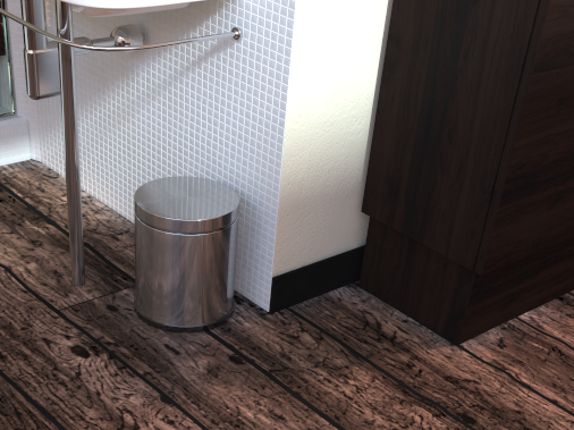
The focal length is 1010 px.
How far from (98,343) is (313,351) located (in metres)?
0.45

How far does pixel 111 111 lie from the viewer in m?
2.53

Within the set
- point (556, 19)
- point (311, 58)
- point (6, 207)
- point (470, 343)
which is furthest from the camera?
point (6, 207)

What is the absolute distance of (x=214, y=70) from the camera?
2168mm

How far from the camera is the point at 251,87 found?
209cm

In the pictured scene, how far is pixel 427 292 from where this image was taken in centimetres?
224

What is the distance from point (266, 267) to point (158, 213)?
30cm

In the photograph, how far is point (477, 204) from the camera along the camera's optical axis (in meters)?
2.03

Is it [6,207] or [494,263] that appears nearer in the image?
[494,263]

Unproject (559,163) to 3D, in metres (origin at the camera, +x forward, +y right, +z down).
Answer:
(2.08, 0.56, -0.11)

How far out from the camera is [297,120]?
81.1 inches

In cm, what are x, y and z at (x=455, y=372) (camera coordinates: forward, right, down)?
(212, 36, 34)

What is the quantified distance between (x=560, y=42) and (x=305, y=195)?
0.62 m

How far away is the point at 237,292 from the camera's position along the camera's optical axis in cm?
235

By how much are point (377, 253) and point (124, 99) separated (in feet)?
2.33

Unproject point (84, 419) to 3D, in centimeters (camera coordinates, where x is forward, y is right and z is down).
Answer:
(189, -38, 38)

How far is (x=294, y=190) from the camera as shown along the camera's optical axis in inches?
84.5

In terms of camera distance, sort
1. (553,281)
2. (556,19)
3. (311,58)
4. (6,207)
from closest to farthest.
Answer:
1. (556,19)
2. (311,58)
3. (553,281)
4. (6,207)

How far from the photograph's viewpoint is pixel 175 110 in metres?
2.32

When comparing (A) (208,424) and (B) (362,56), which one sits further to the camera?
(B) (362,56)

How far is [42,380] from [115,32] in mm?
784

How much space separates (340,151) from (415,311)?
41cm

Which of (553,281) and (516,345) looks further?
(553,281)
